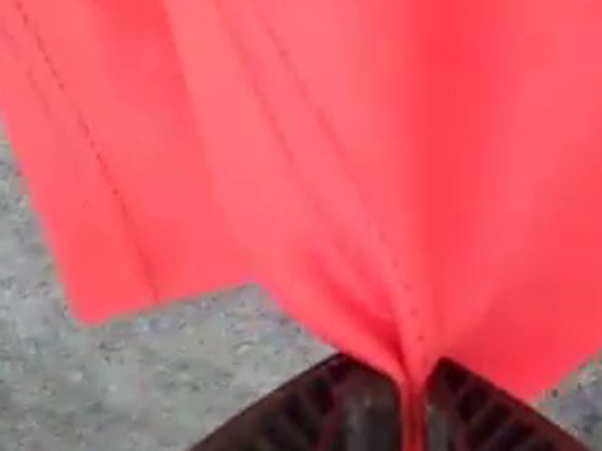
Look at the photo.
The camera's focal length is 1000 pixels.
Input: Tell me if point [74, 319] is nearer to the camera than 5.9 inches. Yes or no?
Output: No.
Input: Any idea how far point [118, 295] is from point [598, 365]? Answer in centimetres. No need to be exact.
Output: 12 centimetres.
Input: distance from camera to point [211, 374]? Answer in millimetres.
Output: 247 millimetres.
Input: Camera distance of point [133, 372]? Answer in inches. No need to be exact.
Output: 10 inches.
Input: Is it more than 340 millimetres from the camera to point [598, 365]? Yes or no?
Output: No.
